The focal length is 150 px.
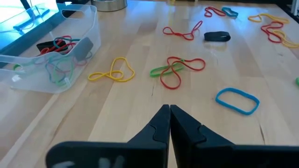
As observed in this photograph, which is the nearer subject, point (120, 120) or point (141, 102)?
point (120, 120)

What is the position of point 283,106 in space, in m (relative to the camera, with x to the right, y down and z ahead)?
(0.216, 0.033, 0.243)

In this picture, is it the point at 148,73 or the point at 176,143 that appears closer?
the point at 176,143

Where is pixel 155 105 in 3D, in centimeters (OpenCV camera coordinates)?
(0.8, 3.1, 24.0)

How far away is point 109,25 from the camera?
43.6cm

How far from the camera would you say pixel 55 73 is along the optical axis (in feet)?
0.77

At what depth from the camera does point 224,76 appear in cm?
29.1

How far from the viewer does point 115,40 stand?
1.242ft

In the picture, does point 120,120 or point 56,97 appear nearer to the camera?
point 120,120

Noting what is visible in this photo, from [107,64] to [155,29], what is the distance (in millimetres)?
190

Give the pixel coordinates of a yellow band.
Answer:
(112, 72)

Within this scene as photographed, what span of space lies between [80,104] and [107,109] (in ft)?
0.15

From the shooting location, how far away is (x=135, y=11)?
0.51 metres

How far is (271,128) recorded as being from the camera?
0.21 metres

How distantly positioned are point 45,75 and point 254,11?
641 millimetres

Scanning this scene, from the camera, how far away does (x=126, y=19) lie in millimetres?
466

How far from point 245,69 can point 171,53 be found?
15.7 cm

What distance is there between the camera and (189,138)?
0.06 metres
